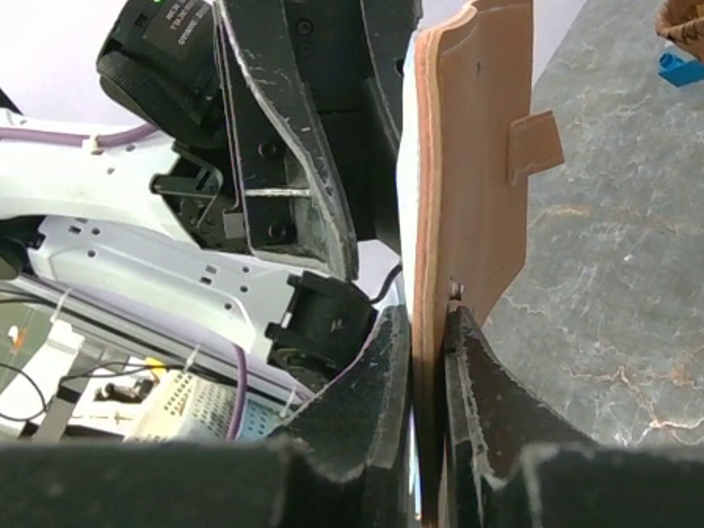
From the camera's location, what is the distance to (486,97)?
0.15 meters

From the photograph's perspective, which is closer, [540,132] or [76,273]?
[540,132]

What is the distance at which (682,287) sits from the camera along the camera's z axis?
1.142 ft

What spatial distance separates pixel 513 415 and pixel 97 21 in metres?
0.79

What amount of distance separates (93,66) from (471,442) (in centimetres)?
79.8

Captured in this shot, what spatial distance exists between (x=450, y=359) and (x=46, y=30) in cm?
78.7

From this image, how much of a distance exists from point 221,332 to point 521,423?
0.50 m

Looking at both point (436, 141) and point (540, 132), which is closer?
point (436, 141)

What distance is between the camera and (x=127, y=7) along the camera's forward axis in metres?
0.31

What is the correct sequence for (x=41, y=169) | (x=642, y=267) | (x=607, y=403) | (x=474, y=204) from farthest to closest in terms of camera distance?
(x=41, y=169)
(x=642, y=267)
(x=607, y=403)
(x=474, y=204)

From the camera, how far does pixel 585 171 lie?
51.9 cm

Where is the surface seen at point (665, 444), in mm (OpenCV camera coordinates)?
(150, 86, 310)

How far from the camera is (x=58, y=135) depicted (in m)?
0.46

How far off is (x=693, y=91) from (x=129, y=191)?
1.195 feet

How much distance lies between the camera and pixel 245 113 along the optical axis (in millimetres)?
243

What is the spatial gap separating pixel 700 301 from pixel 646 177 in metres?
0.13

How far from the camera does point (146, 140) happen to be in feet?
1.40

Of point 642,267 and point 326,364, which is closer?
point 642,267

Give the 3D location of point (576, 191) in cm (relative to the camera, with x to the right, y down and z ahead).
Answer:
(17.8, -5.7, 51.7)

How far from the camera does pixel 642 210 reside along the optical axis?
418mm

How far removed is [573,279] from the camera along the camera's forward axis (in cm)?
46.1

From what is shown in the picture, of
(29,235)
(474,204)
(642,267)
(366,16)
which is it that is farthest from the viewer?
(29,235)

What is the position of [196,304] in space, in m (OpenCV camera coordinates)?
(-0.119, 0.032, 0.552)
